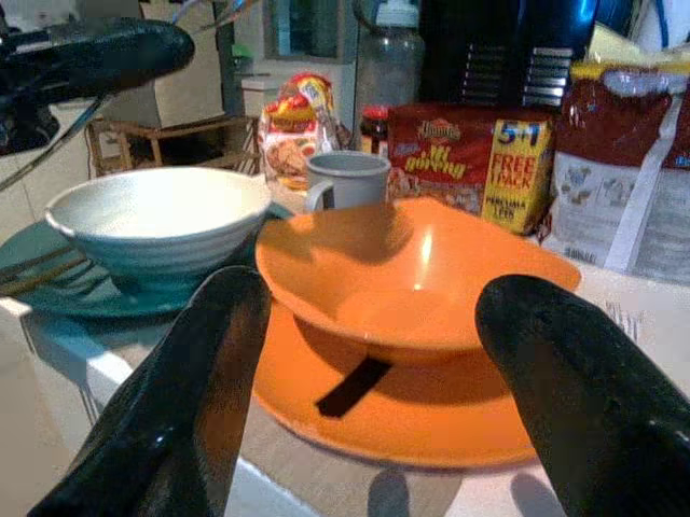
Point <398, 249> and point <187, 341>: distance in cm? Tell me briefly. It comes to 29.1 cm.
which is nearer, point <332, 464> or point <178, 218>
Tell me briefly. It looks like point <332, 464> is nearer.
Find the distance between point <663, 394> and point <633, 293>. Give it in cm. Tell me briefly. The distance is about 36.7 cm.
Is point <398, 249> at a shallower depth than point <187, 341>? no
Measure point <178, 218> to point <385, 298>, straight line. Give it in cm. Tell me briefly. That's roughly 20.8 cm.
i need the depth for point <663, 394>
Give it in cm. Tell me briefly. That's 6.0 cm.
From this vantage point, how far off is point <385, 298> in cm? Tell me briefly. Around 32.8 cm.
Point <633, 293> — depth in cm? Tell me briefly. Roughly 36.9 cm.
